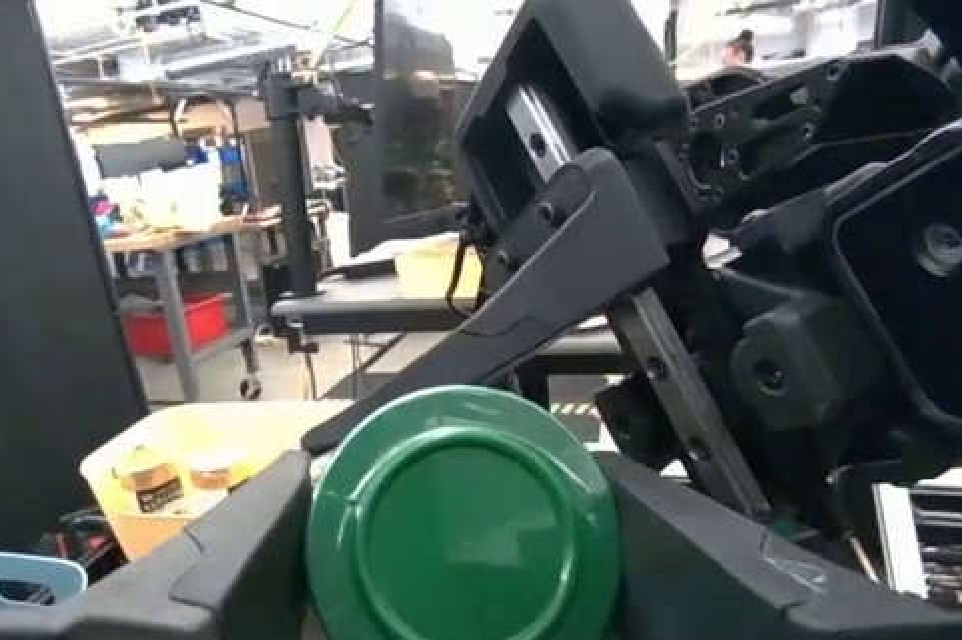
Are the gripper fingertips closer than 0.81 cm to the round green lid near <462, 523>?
no

